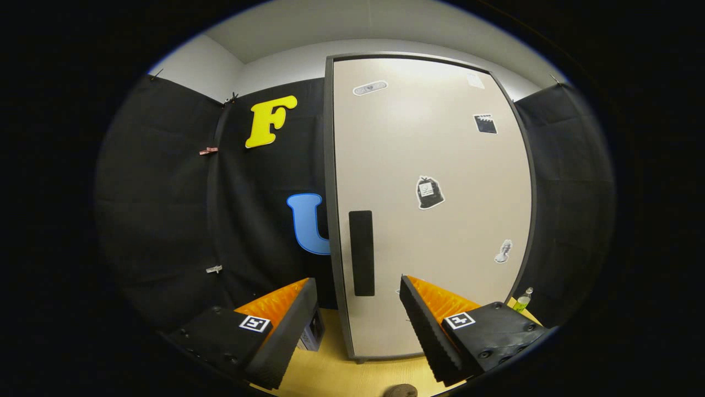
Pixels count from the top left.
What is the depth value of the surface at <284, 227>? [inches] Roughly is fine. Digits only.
28

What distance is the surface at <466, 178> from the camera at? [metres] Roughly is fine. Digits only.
0.22

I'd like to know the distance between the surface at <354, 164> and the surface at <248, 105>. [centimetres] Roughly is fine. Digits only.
90

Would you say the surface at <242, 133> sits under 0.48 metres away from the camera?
Nope

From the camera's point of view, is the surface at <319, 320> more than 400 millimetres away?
Yep

